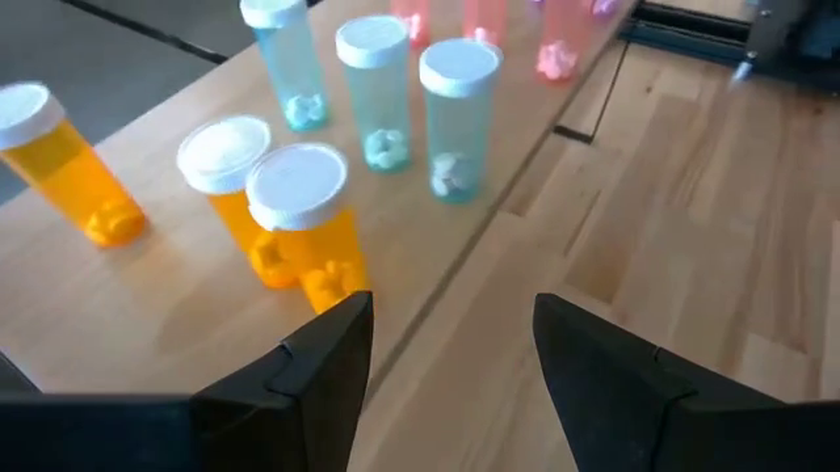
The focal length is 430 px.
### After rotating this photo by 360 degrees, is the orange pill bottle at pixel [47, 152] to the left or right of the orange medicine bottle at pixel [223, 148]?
left

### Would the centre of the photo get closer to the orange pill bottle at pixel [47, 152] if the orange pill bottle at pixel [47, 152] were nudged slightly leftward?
no

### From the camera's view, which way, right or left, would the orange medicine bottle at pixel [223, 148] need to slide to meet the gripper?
right

